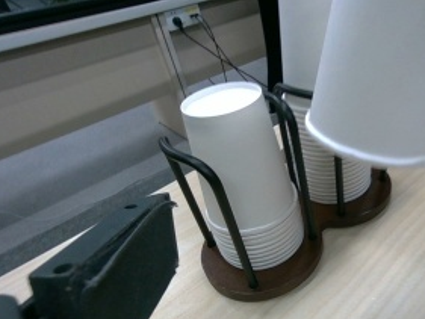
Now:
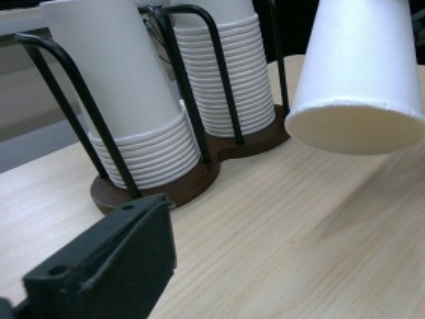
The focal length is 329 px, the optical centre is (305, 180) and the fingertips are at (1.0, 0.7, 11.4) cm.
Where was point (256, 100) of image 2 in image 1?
[359, 166]
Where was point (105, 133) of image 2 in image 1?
[233, 227]
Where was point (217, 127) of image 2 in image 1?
[321, 195]
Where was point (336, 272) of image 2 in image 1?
out of view
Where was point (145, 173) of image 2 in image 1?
[261, 257]
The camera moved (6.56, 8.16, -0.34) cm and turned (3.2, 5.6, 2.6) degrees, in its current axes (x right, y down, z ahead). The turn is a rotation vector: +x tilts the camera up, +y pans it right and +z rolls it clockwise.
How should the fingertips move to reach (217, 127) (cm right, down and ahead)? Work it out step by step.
Same point in image 1: (321, 195)
Lens distortion: small
With the camera's turn undone = (321, 195) rotated by (-3.2, -5.6, -2.6) degrees = (290, 213)
Parallax in y = 213 − 127 = 86 px
Pixels from centre = 213 − 180 = 33 px
Depth = (focal length × move down − pixels from centre × move ahead) ÷ parallax = (329 × 8.16 − 33 × (-0.34)) ÷ 86 = (2684.64 − (-11.22)) ÷ 86 = 2695.86 ÷ 86 = 31.3 cm
Right of the camera = (x − centre x) × depth ÷ focal length = (217 − 305) × 31.3 ÷ 329 = -8.4 cm
Down from the camera = (y − centre y) × depth ÷ focal length = (127 − 180) × 31.3 ÷ 329 = -5.0 cm
Offset = (right, down, depth) − fingertips = (-8.4, -5.0, 31.3) − (1.0, 0.7, 11.4) = (-9.4, -5.7, 19.9) cm
Would closing now pinch that exact spot? no
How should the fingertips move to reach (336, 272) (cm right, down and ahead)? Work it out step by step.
Same point in image 1: out of view, so can't triangulate
Depth by eye ≈ 18.6 cm
Right of the camera = (x − centre x) × depth ÷ focal length = (336 − 305) × 18.6 ÷ 329 = 1.8 cm
Down from the camera = (y − centre y) × depth ÷ focal length = (272 − 180) × 18.6 ÷ 329 = 5.2 cm
Offset = (right, down, depth) − fingertips = (1.8, 5.2, 18.6) − (1.0, 0.7, 11.4) = (0.8, 4.5, 7.2) cm
Would closing now pinch that exact spot? no
